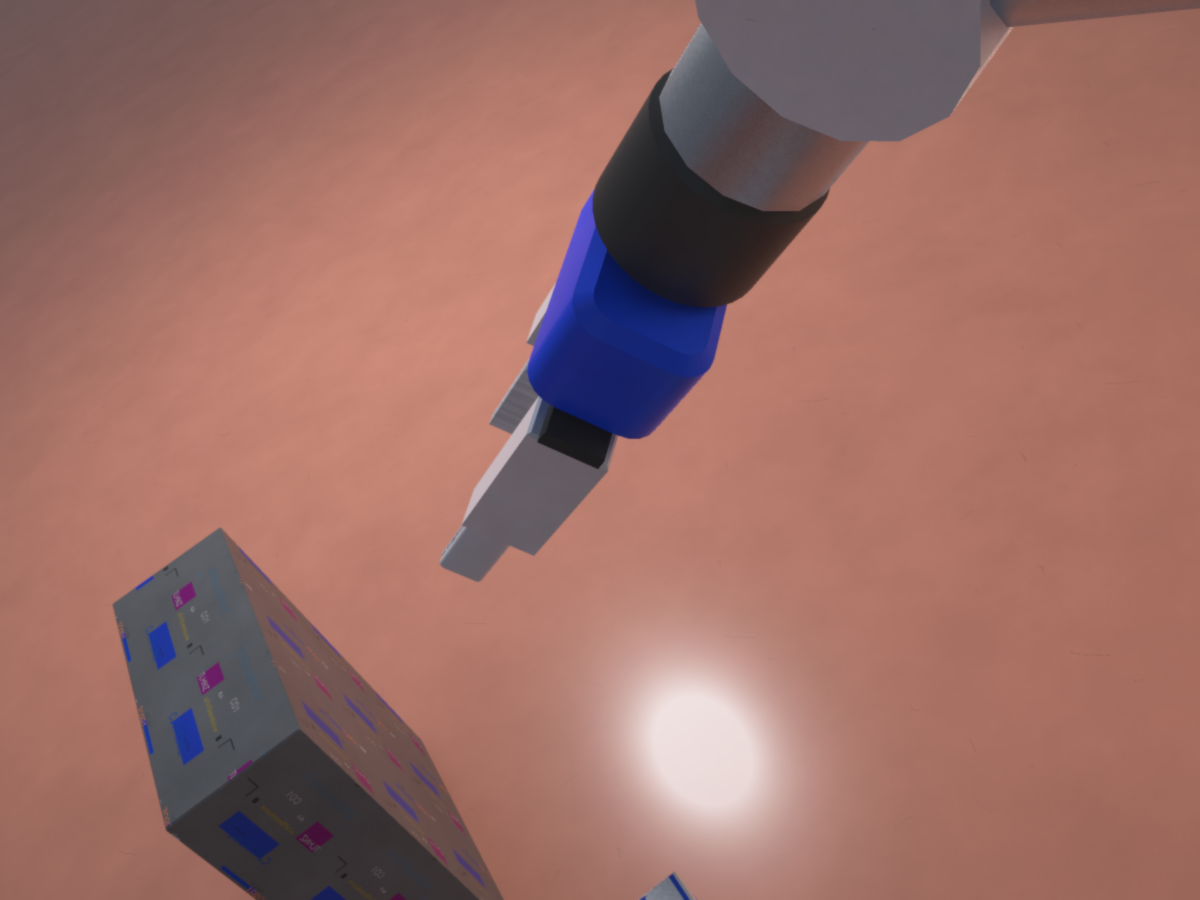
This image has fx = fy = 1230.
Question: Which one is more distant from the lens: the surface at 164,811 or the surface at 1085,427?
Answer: surface at 1085,427

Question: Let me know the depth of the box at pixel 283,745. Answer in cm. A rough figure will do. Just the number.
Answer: 48

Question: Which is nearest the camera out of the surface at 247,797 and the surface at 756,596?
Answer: surface at 247,797

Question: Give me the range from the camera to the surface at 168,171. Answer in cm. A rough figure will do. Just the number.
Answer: 163

